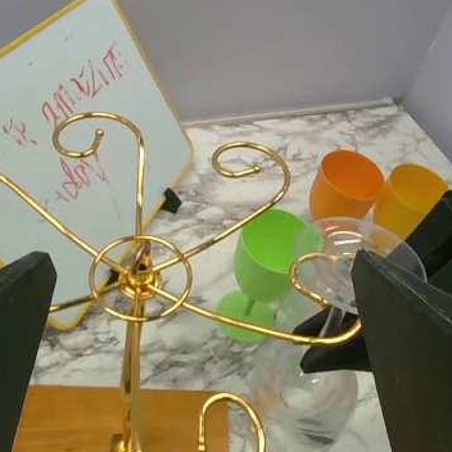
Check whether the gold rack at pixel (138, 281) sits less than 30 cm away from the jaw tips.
Yes.

